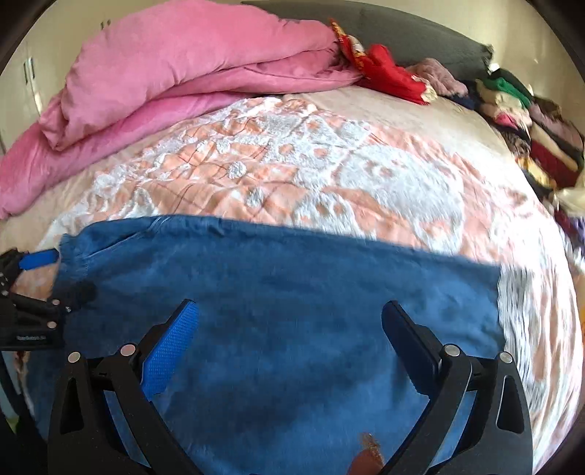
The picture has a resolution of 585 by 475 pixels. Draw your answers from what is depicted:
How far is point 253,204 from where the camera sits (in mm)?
215

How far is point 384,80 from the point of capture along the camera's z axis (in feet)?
1.940

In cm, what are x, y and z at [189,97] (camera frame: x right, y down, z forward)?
(-22.0, -31.4, 38.3)

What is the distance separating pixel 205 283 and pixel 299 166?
0.593ft

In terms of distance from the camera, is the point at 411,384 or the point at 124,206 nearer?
the point at 411,384

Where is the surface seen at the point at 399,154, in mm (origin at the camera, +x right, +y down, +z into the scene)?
(176, -138, 313)

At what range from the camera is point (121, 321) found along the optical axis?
0.432 ft

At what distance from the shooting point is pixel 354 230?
0.672 ft

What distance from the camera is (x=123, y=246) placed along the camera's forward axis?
0.163 meters

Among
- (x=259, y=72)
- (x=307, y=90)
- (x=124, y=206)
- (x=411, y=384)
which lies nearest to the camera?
(x=411, y=384)

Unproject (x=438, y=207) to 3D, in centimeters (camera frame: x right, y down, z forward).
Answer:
(18.3, -4.1, 23.3)

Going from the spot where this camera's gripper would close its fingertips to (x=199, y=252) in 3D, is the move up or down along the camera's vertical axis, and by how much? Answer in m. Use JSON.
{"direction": "up", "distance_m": 0.027}

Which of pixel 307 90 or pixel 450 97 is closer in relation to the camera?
pixel 307 90

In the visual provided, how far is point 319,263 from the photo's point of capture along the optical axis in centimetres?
17.1

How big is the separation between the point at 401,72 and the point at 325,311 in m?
0.887

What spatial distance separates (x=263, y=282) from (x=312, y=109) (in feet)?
1.316

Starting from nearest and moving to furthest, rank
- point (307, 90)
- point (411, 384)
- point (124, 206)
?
point (411, 384) < point (124, 206) < point (307, 90)

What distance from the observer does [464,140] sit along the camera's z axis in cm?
45.9

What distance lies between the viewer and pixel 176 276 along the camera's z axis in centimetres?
15.9

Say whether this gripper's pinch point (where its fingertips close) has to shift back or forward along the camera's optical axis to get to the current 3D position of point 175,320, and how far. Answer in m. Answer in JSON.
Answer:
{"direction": "back", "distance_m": 0.043}

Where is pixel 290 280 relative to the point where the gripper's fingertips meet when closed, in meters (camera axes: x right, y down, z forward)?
(-0.001, -0.007, 0.033)

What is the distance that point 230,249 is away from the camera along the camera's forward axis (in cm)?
17.5

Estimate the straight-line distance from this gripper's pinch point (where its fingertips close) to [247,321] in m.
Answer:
0.038

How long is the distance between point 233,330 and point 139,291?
3.36 inches

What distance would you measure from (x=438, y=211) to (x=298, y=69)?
569 mm

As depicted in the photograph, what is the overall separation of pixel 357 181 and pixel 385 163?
0.078 metres

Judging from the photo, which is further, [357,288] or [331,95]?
[331,95]
